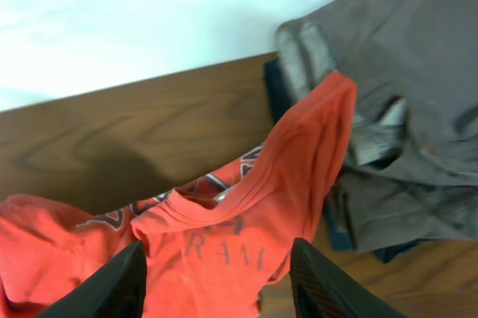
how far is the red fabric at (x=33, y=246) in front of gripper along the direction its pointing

10.1 centimeters

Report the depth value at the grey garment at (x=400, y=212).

23.0 centimeters

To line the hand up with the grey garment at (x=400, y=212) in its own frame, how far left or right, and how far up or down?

right by 14.8 centimeters / down by 6.4 centimeters

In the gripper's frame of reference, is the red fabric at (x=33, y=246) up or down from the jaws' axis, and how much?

down by 8.4 centimeters

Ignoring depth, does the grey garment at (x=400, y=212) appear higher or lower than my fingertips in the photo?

higher

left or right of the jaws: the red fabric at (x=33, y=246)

left

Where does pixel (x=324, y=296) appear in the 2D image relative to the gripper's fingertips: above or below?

below

